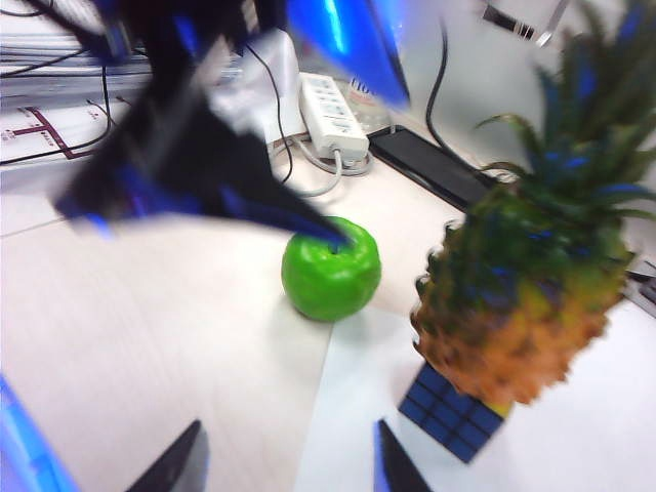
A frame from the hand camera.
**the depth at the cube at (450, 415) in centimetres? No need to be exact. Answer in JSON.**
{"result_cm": 30}

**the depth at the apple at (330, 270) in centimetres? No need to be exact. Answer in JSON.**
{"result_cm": 33}

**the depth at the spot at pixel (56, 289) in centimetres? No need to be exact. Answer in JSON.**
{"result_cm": 34}

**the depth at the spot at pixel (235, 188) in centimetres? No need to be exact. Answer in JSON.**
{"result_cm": 13}

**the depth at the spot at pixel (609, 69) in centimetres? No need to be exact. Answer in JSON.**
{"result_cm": 19}

